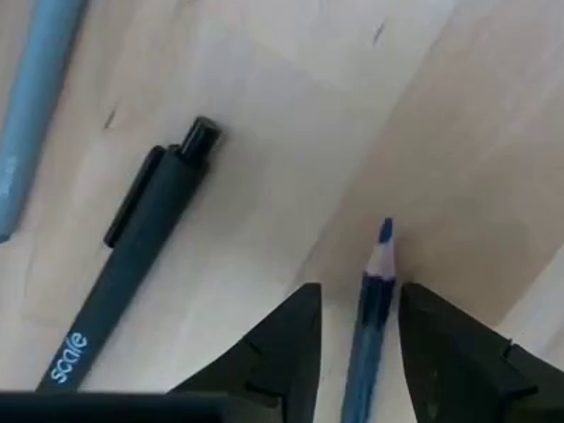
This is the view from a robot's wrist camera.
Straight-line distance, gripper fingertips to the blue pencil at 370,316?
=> 0.1 inches
